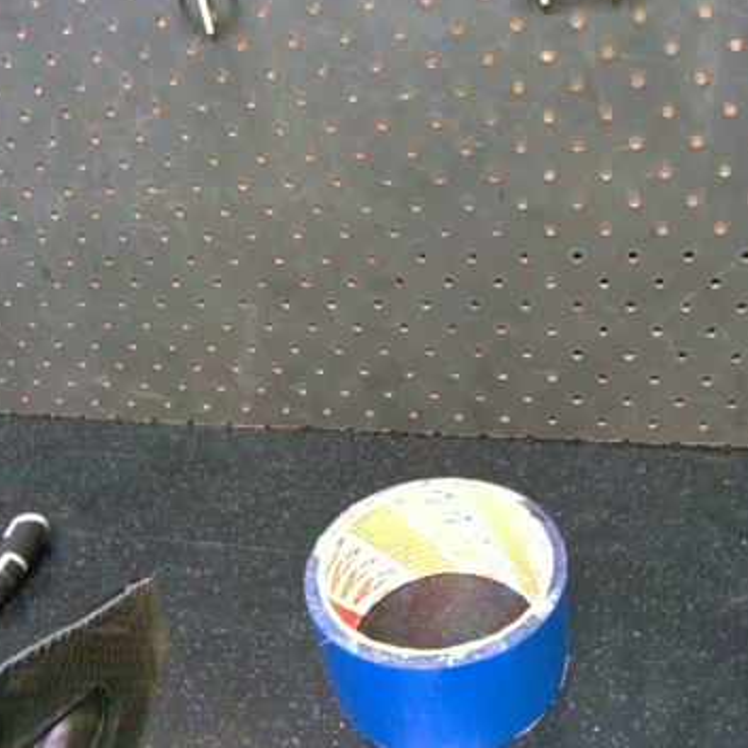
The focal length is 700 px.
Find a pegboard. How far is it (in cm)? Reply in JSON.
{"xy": [719, 213], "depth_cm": 31.1}
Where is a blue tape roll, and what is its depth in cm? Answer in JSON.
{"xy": [460, 695], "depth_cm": 21.2}
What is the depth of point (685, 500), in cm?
33.0
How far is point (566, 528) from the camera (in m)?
0.322
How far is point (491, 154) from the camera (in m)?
0.319
